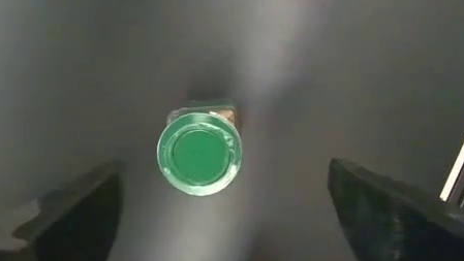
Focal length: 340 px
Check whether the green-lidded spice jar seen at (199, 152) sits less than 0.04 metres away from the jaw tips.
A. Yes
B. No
B

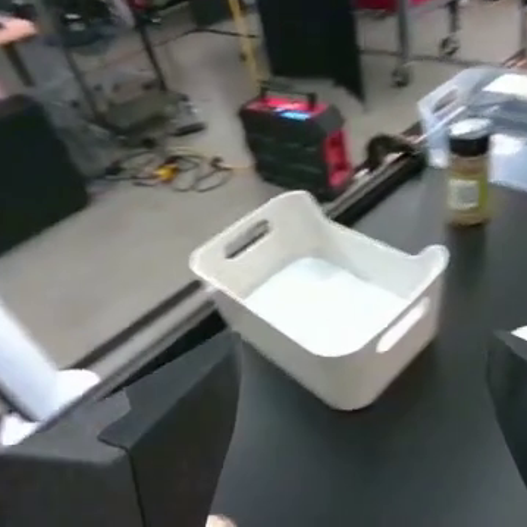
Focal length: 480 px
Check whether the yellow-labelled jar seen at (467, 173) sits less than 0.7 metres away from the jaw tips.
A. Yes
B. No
A

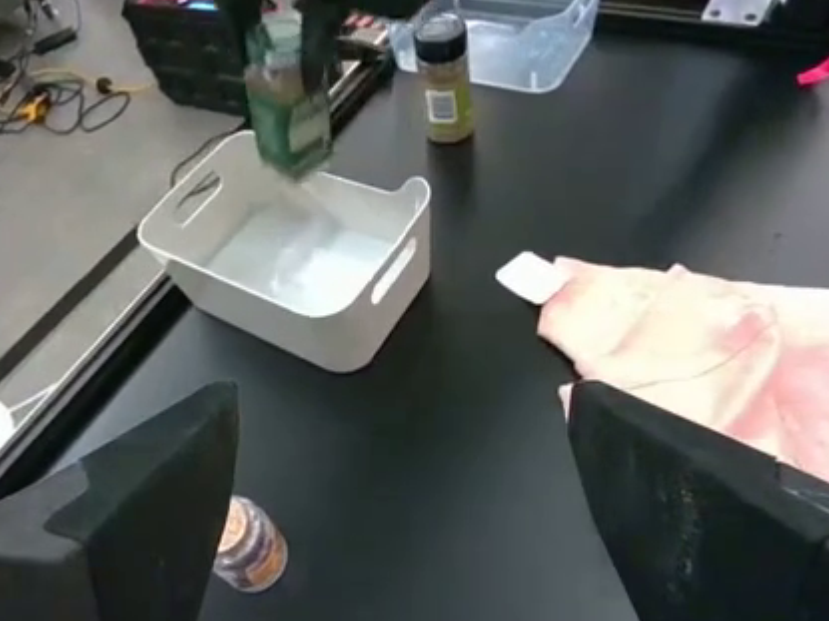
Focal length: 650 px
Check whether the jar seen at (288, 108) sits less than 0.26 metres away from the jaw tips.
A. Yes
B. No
B

